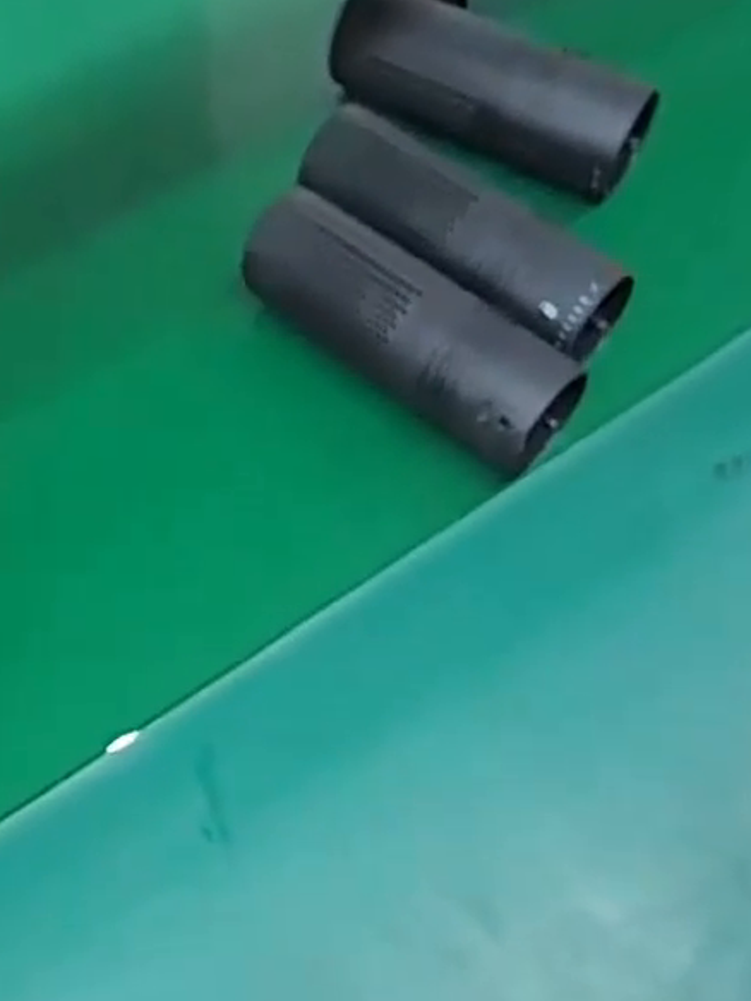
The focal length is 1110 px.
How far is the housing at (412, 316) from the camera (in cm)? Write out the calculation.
Edge pixels: (254, 225), (560, 430)
Real size: about 16.7 cm
Size in the image = sqrt((560 - 254)^2 + (430 - 225)^2) = 368 px
Depth = focal length * real size / size in the image = 1110 * 16.7 / 368 = 50.4 cm
